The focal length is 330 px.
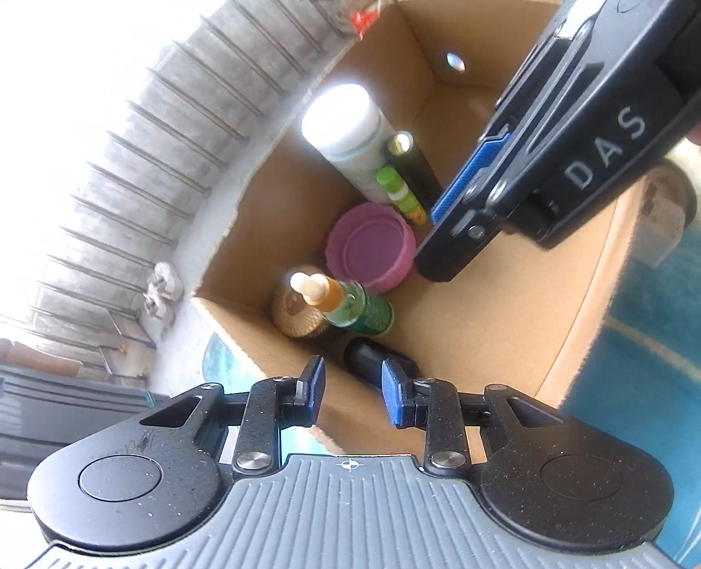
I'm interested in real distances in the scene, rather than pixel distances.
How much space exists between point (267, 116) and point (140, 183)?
698mm

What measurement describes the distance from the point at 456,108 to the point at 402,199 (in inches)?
4.83

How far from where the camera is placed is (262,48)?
3.656 ft

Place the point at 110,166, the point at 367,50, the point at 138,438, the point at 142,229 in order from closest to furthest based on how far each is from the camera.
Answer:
the point at 138,438 < the point at 367,50 < the point at 110,166 < the point at 142,229

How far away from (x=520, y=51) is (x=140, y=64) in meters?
1.40

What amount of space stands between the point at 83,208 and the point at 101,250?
0.842ft

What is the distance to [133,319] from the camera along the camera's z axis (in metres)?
1.35

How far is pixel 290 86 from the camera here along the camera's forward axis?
4.351ft

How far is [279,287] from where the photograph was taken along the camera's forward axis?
241 millimetres

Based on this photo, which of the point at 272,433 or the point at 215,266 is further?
the point at 215,266

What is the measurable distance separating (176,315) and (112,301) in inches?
21.83

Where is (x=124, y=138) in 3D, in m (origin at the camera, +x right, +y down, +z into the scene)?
(-1.012, -0.659, 1.058)

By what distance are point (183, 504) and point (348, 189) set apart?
235mm

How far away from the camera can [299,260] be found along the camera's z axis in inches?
9.61

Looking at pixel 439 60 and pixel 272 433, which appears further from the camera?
pixel 439 60

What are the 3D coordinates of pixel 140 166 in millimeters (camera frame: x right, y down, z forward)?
(-996, -562, 1203)

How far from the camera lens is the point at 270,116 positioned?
4.466ft

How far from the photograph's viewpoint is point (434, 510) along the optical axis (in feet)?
0.15

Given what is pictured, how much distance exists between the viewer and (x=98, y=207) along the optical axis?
1.18 meters

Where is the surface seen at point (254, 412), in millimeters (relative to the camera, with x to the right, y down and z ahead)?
(-27, 33, 79)

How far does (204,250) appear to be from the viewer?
130.0cm

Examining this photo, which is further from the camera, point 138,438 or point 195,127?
point 195,127

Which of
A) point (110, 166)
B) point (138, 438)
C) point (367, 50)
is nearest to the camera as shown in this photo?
point (138, 438)
